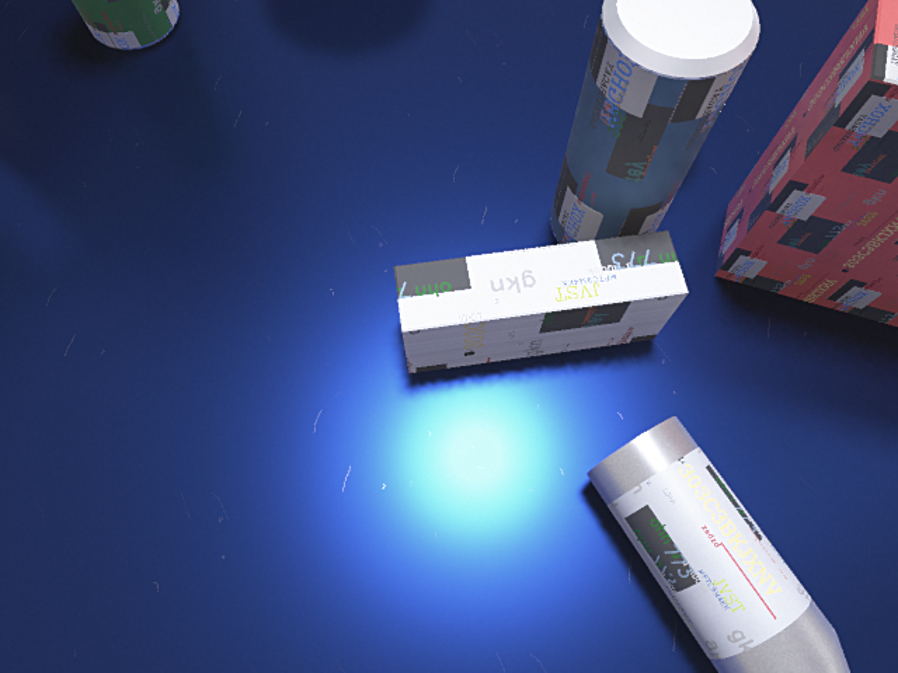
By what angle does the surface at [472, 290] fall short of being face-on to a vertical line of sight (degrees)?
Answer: 0
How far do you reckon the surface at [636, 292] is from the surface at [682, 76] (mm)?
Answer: 88
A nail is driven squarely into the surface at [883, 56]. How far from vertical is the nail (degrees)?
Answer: 2
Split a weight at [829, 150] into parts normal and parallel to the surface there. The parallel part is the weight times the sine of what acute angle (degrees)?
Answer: 90
